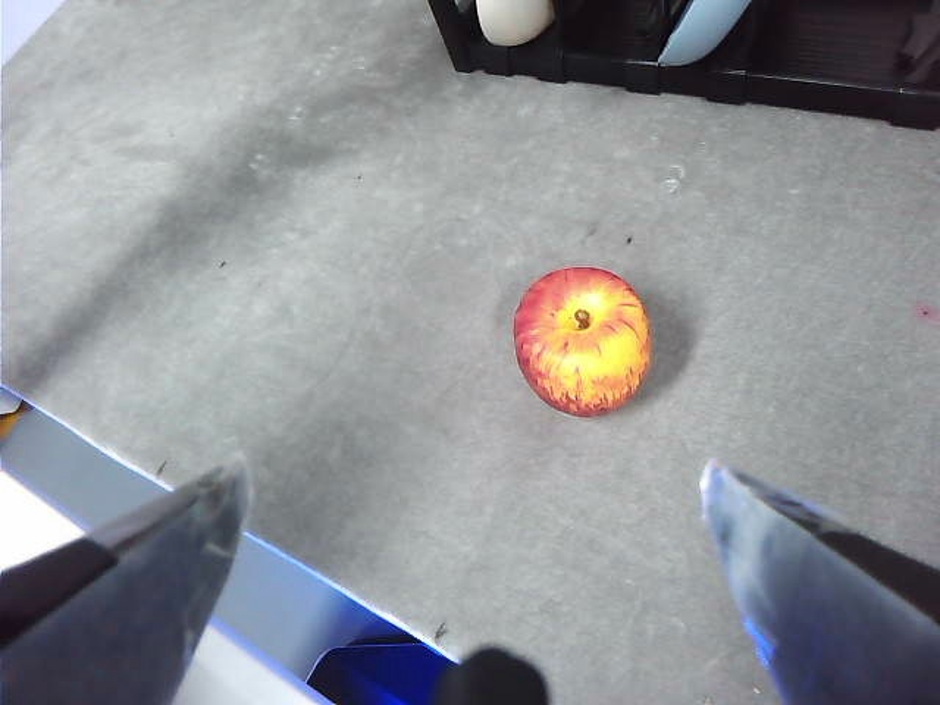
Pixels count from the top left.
### How wide do my fingers need to spread to hold the apple near (x=582, y=331)? Give it in m.
About 0.066 m

### the depth at the apple near (x=582, y=331)? Give it in m.
About 0.319 m

